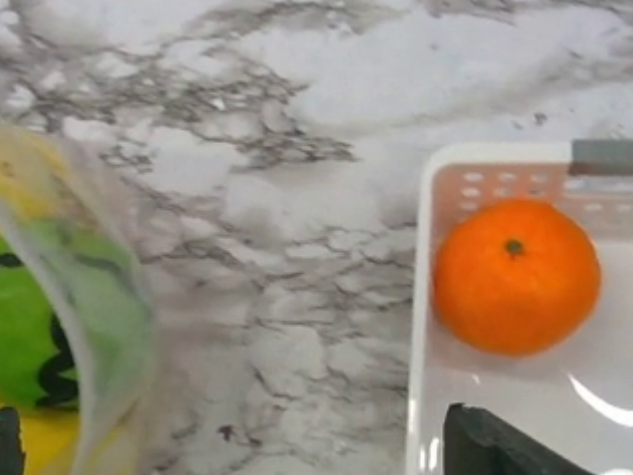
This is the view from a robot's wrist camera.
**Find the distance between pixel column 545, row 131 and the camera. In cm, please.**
Estimated at 45.1 cm.

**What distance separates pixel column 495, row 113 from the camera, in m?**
0.458 m or so.

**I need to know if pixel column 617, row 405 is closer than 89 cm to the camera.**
yes

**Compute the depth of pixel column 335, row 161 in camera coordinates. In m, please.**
0.460 m, roughly.

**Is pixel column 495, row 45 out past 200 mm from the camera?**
yes

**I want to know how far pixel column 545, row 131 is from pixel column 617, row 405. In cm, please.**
It's about 15.5 cm.

